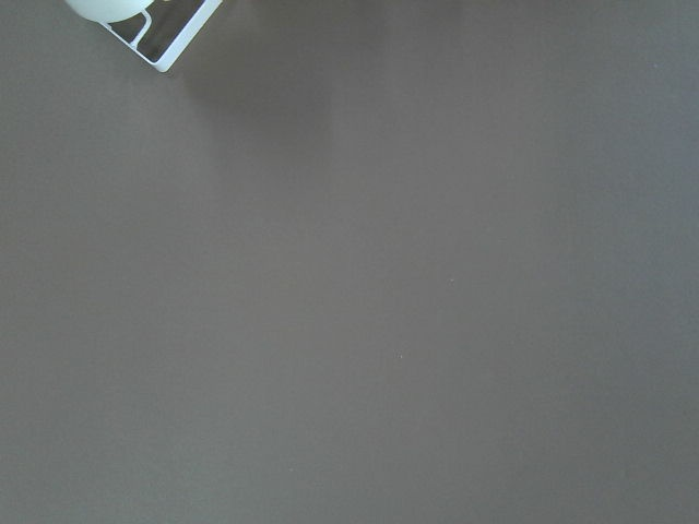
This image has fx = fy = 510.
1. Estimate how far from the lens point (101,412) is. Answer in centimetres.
36.8 cm.
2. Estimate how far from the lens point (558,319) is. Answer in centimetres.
34.2 cm.
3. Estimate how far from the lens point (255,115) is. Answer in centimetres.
36.5 cm.
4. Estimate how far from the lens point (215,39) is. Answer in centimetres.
36.9 cm.
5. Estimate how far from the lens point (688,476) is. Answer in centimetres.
33.2 cm.
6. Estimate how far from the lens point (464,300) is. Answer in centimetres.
34.8 cm.
